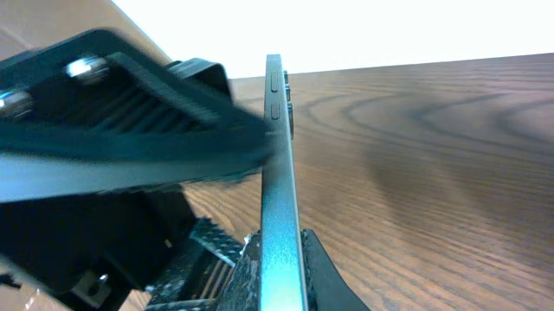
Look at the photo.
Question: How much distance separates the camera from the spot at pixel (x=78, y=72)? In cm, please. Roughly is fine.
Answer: roughly 8 centimetres

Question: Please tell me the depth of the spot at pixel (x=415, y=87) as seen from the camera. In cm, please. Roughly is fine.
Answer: roughly 41 centimetres

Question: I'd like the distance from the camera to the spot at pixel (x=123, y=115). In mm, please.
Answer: roughly 73 millimetres

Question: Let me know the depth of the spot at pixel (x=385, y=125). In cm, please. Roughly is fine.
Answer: roughly 40 centimetres

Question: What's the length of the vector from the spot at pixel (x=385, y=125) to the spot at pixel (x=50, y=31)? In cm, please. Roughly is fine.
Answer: roughly 76 centimetres

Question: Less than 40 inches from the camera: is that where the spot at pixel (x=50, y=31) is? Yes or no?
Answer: yes

